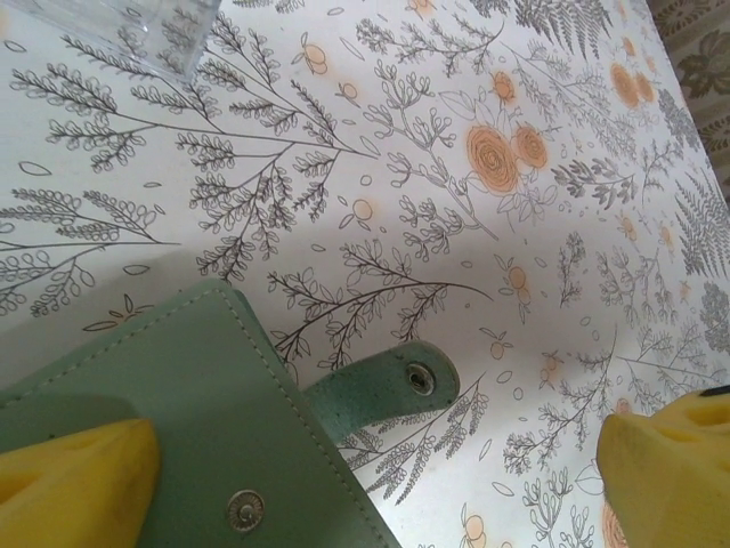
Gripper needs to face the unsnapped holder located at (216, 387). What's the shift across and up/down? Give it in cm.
left by 3.8 / up by 0.2
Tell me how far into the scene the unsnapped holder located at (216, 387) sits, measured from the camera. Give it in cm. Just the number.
10.5
